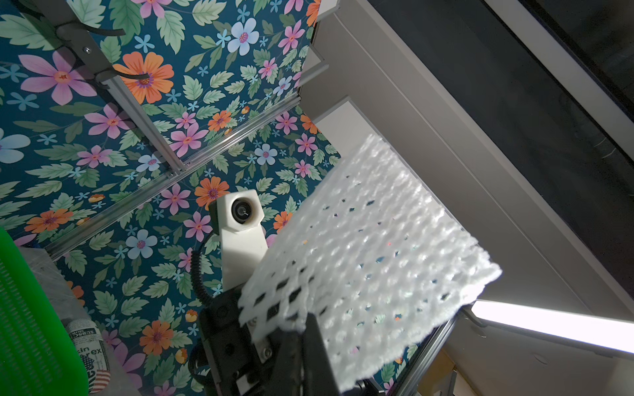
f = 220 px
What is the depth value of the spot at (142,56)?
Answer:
approx. 403 millimeters
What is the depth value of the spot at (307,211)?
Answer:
approx. 113 millimeters
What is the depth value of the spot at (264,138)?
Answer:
approx. 875 millimeters
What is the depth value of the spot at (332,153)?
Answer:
approx. 924 millimeters
